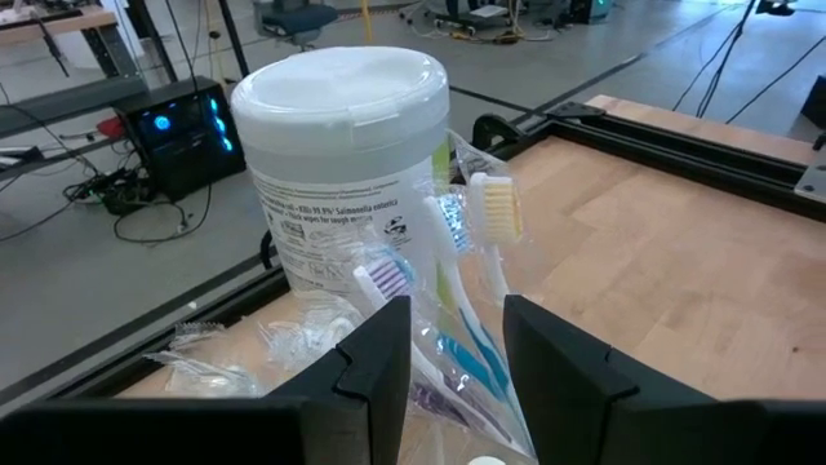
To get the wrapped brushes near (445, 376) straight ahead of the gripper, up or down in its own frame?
down
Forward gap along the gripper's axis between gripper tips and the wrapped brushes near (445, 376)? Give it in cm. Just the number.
5.9
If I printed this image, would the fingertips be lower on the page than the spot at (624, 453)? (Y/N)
N
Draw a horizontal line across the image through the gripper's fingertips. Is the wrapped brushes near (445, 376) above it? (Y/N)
N
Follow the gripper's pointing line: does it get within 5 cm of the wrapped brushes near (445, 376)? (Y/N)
N
